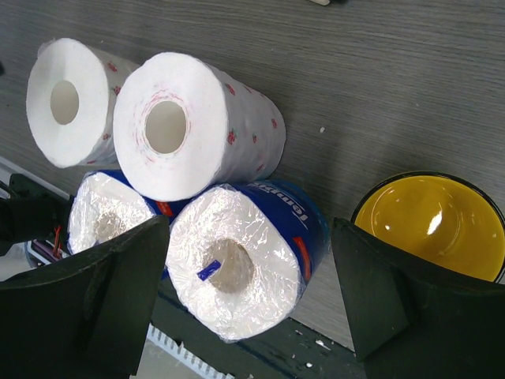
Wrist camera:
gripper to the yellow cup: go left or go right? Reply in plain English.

From what I can see, right.

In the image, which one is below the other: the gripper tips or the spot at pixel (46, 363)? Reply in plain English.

In the image, the spot at pixel (46, 363) is below the gripper tips.

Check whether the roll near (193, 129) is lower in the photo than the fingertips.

No.

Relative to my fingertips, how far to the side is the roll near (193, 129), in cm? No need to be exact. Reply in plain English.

Just about 4cm to the left.

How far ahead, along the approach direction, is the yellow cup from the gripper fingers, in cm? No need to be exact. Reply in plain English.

Around 6cm to go.

